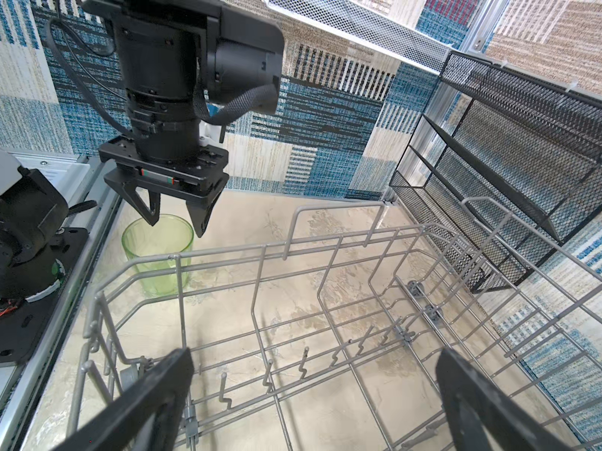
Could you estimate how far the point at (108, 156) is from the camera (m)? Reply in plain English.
The camera is 0.24 meters from the point at (108, 156).

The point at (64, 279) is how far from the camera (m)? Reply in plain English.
Roughly 0.37 meters from the viewpoint.

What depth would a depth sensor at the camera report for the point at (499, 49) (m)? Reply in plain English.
Around 0.53 meters.

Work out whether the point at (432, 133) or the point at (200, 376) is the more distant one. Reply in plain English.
Probably the point at (432, 133).

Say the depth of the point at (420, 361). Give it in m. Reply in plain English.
0.40 meters, roughly.

